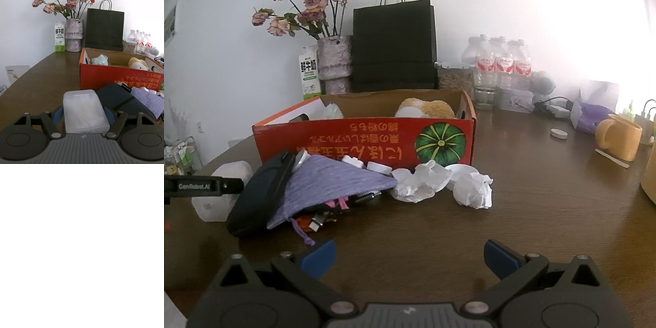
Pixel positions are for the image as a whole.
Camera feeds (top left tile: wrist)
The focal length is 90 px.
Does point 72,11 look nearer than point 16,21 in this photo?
Yes

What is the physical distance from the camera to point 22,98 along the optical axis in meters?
0.216

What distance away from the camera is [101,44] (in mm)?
600

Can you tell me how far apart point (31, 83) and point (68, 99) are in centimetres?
19.8

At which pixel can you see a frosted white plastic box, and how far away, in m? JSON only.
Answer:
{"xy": [84, 112], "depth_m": 0.126}

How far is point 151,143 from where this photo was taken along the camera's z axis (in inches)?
1.50

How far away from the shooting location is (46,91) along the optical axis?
0.810 feet

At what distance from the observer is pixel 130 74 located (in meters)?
0.216

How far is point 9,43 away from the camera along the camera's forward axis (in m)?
0.751

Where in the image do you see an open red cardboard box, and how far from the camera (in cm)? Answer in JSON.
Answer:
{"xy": [116, 78], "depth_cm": 22.7}

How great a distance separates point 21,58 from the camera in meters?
0.833

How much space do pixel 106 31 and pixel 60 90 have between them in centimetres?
52.0

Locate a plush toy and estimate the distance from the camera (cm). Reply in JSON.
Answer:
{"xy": [138, 63], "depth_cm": 32.9}

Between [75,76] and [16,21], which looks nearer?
[75,76]

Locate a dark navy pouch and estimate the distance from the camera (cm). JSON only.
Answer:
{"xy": [121, 99], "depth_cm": 16.4}

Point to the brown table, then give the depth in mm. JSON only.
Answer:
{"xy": [37, 85], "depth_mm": 271}

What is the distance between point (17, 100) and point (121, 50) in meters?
0.677

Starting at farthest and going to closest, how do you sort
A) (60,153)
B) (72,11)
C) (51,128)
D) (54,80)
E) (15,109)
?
(72,11)
(54,80)
(15,109)
(51,128)
(60,153)

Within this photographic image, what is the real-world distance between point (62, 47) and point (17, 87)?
0.490 meters

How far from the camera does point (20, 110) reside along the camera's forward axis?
7.07 inches

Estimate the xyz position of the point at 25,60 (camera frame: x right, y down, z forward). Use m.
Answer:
(-0.589, -0.229, 0.842)

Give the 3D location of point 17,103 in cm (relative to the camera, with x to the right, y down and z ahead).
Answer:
(-16.6, 5.5, 19.7)

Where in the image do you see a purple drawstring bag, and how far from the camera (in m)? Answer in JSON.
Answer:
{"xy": [149, 102], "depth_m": 0.166}
